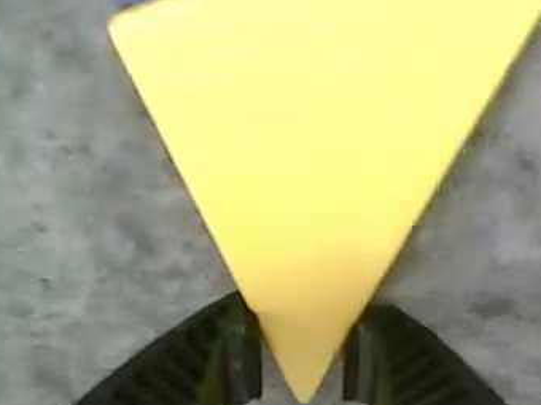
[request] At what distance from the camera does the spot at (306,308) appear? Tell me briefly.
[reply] Depth: 0.114 m.
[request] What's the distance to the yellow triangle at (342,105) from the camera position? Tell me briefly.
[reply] Around 0.097 m.
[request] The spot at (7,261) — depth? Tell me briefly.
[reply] Approximately 0.119 m.
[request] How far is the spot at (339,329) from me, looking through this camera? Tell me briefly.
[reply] Looks like 0.116 m.
